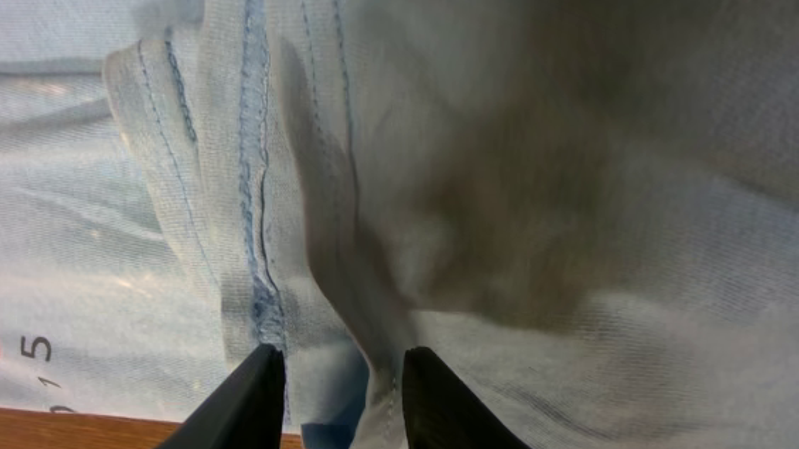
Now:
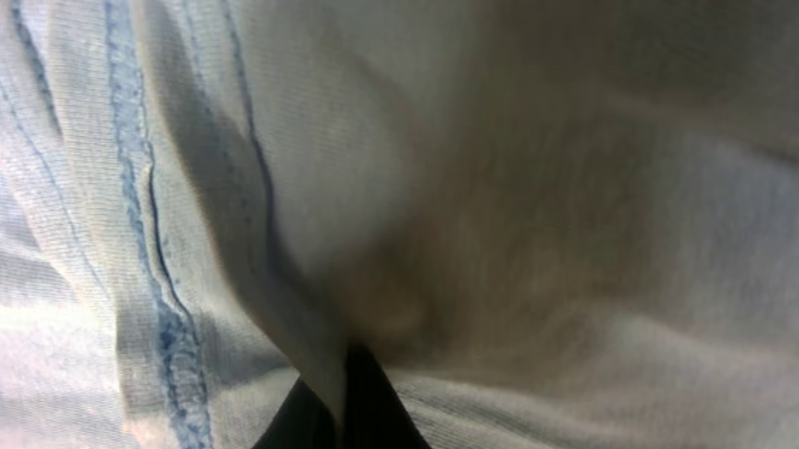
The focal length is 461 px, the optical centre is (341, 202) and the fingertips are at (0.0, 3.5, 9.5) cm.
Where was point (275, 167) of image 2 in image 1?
[364, 177]
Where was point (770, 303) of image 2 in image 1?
[747, 298]
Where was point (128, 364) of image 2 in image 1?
[229, 324]
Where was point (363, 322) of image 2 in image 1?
[416, 300]
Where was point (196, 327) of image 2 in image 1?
[282, 301]
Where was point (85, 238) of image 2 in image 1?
[200, 223]
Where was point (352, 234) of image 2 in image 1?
[414, 228]
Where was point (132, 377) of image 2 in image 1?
[232, 333]
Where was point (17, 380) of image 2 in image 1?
[103, 341]
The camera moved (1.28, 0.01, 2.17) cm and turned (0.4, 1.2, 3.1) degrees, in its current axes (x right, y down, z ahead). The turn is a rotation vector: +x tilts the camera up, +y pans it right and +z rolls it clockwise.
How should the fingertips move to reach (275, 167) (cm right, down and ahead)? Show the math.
In image 1: (364, 177)
Lens distortion: small
Without the rotation = (364, 177) rotated by (-0.4, -1.2, -3.1) degrees = (353, 179)
Disparity in x = 353 - 275 = 78 px
Pixels from centre = 353 - 341 = 12 px
Depth = (focal length * move right - pixels from centre * move ahead) / disparity = (461 * 1.28 - 12 * 2.17) / 78 = (590.08 - 26.04) / 78 = 564.04 / 78 = 7.2 cm
Right of the camera = (x - centre x) * depth / focal length = (275 - 341) * 7.2 / 461 = -1.0 cm
Down from the camera = (y - centre y) * depth / focal length = (167 - 202) * 7.2 / 461 = -0.5 cm
Offset = (right, down, depth) - fingertips = (-1.0, -0.5, 7.2) - (0.0, 3.5, 9.5) = (-1.0, -4.0, -2.3) cm
Between the fingers? no
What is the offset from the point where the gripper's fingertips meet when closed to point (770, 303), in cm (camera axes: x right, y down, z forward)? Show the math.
In image 1: (747, 298)
Lens distortion: small
Without the rotation = (747, 298) rotated by (-0.4, -1.2, -3.1) degrees = (735, 278)
Disparity in x = 735 - 770 = -35 px
Pixels from centre = 735 - 341 = 394 px
Depth = (focal length * move right - pixels from centre * move ahead) / disparity = (461 * 1.28 - 394 * 2.17) / (-35) = (590.08 - 854.98) / (-35) = -264.9 / (-35) = 7.6 cm
Right of the camera = (x - centre x) * depth / focal length = (770 - 341) * 7.6 / 461 = 7.1 cm
Down from the camera = (y - centre y) * depth / focal length = (303 - 202) * 7.6 / 461 = 1.7 cm
Offset = (right, down, depth) - fingertips = (7.1, 1.7, 7.6) - (0.0, 3.5, 9.5) = (7.1, -1.8, -1.9) cm
Between the fingers? no
